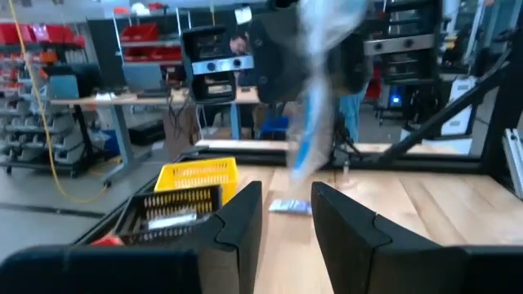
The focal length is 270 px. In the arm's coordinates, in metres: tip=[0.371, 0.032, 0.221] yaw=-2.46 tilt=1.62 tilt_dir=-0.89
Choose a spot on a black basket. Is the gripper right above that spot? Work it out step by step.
Black basket: at (149, 207)
Spot straight below the gripper: below the picture
Offset right in the picture ≈ -0.214 m
Offset up in the picture ≈ 0.312 m
Picture right, in the arm's axes = (cos(yaw), sin(yaw)) = (cos(-2.46), sin(-2.46)) = (-0.777, -0.630)
Picture up, in the arm's axes = (-sin(yaw), cos(yaw)) = (0.630, -0.777)
Move = offset right × picture right + offset up × picture up = -0.214 × (-0.777, -0.630) + 0.312 × (0.630, -0.777) = (0.363, -0.108) m
New position = tip + move = (0.371, 0.032) + (0.363, -0.108) = (0.734, -0.076) m
Distance to move = √(0.363² + (-0.108)²) = 0.379 m
Lined up (within 0.02 m)? 0.379 ≥ 0.02, so no
